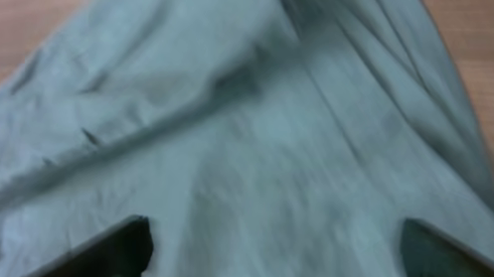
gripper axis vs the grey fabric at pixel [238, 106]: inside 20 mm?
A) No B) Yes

A) No

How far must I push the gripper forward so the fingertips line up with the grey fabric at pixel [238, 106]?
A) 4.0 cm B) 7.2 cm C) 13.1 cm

C) 13.1 cm

